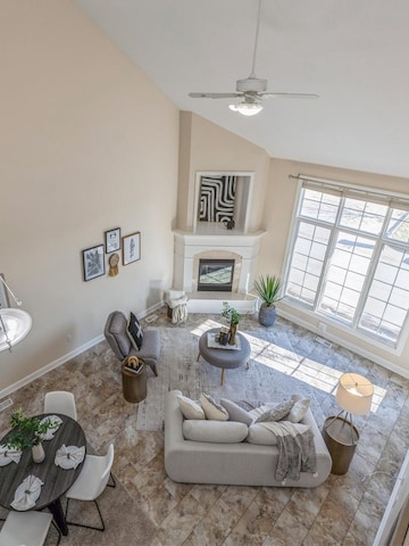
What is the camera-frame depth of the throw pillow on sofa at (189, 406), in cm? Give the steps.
Opposite edges: (177, 395), (205, 419)
Physical size across the view ≈ 43.8 cm
Size in pixels = √((205 - 177)² + (419 - 395)²) = 37 px
Focal length ≈ 370 px
Distance from the camera = focal length × physical size / size in pixels = 370 × 43.8 / 37 = 438.0 cm
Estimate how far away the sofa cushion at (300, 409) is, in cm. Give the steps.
Opposite edges: (306, 398), (292, 422)
Physical size across the view ≈ 32.8 cm
Size in pixels = √((306 - 292)² + (422 - 398)²) = 28 px
Distance from the camera = focal length × physical size / size in pixels = 370 × 32.8 / 28 = 433.4 cm
